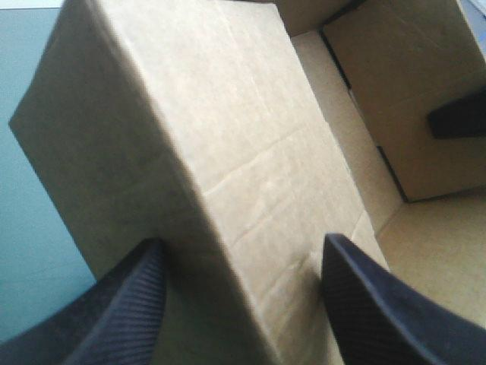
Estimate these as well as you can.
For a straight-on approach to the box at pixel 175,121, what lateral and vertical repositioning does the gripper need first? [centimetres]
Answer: left 1.9 and up 4.8
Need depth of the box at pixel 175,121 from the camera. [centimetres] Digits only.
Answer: 9.8
